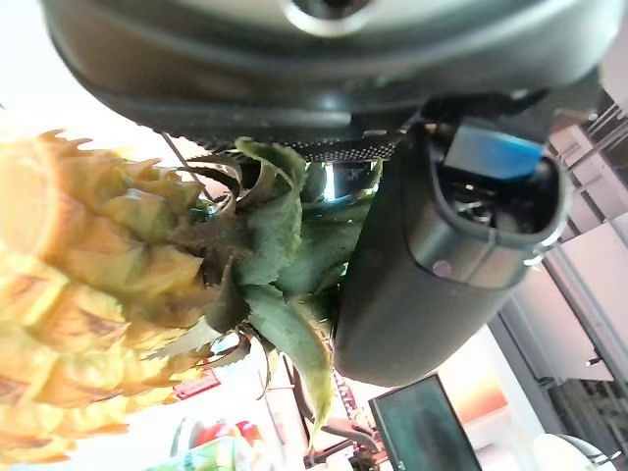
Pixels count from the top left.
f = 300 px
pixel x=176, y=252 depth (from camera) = 3.1 inches
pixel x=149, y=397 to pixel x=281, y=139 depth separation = 1.1 inches
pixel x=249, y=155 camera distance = 2.9 inches
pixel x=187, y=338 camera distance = 3.2 inches
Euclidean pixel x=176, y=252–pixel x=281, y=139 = 1.7 inches
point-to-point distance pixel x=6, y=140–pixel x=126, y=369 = 2.5 inches
